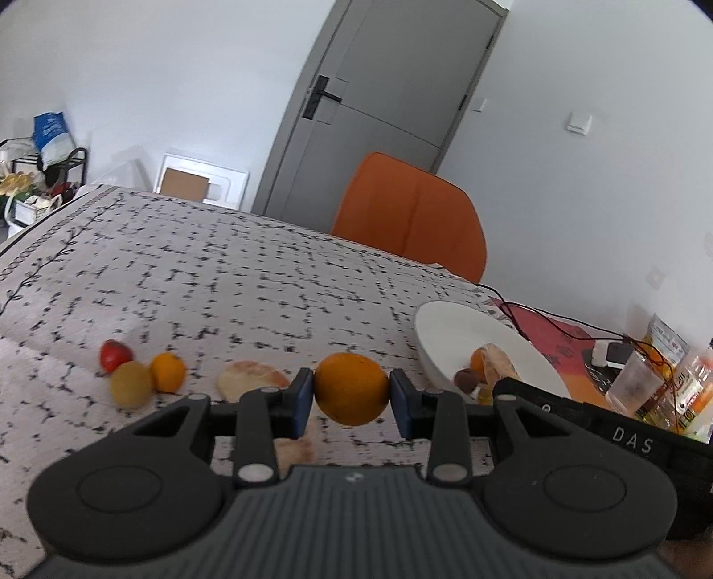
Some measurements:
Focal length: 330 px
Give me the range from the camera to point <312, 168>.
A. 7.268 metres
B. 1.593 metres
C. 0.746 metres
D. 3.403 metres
B
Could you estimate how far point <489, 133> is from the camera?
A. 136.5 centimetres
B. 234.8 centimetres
A
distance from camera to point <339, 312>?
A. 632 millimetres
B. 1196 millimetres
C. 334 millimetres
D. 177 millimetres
C
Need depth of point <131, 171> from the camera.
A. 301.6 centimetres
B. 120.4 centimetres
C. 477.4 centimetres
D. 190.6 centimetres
B
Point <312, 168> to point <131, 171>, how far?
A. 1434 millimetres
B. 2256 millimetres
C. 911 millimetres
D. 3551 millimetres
C
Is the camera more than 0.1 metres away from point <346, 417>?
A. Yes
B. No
A
